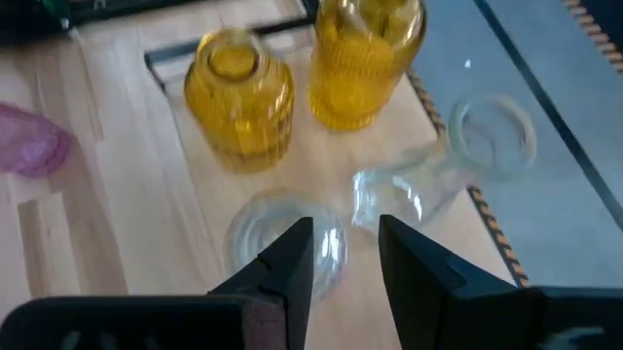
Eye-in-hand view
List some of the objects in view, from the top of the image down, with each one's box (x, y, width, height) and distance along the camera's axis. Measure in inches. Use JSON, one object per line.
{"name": "yellow glass bottle", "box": [308, 0, 117, 130], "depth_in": 6.7}
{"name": "yellow glass bottle", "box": [184, 29, 110, 143], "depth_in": 6.1}
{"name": "pink glass", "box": [0, 102, 71, 76], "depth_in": 12.9}
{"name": "clear glass jar", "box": [226, 189, 122, 114], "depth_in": 9.0}

